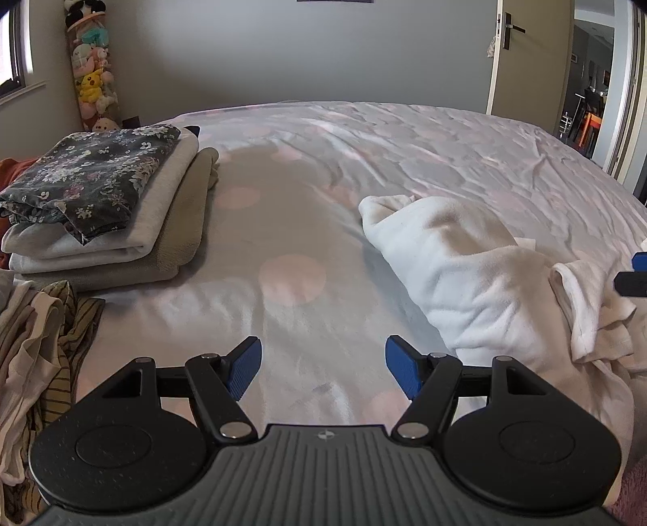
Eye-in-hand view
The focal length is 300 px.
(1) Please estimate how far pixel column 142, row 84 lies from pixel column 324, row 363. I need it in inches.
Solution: It's about 81.3 inches.
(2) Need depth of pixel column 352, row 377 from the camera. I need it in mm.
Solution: Pixel column 352, row 377 sits about 234 millimetres away.
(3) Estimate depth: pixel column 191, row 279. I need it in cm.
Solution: About 31.2 centimetres.
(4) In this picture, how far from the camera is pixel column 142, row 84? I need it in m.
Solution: Roughly 1.388 metres.
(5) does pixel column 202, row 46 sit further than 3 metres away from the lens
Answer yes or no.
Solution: No.
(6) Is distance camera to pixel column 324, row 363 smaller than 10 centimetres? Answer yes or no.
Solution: No.
